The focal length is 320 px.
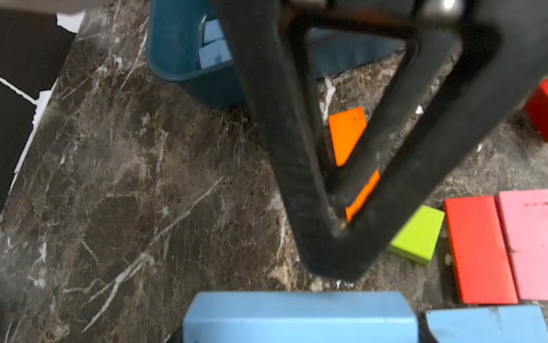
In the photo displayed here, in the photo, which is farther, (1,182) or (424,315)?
(1,182)

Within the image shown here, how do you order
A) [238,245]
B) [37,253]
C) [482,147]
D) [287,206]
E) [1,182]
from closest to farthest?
[287,206], [482,147], [238,245], [37,253], [1,182]

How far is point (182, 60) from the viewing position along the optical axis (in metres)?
0.333

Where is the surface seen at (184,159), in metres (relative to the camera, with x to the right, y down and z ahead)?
(-0.086, -0.012, 0.318)

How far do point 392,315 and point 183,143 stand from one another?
0.277 m

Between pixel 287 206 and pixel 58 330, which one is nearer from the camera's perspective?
pixel 287 206

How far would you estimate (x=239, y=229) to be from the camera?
27.1 cm

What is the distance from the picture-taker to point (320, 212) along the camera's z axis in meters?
0.075

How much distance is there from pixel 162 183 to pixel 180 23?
158 mm

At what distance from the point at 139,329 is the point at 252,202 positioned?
5.15 inches

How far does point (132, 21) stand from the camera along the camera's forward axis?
43.3 centimetres

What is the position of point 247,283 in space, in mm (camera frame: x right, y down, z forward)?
(-20, 80, 253)

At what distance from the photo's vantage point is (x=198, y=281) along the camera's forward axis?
0.878ft

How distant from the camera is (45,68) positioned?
45.7cm

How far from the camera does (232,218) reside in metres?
0.277

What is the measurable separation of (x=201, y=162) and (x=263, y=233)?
0.093 meters

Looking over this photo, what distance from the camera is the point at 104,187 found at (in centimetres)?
34.2

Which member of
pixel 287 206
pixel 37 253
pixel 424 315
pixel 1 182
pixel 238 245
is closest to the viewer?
pixel 287 206

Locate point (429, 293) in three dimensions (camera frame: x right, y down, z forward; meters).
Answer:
(0.102, 0.074, 0.206)

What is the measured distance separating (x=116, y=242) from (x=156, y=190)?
2.22 inches

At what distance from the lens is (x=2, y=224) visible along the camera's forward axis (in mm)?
377

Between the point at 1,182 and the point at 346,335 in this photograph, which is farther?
the point at 1,182

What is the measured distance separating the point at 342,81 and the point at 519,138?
0.141m
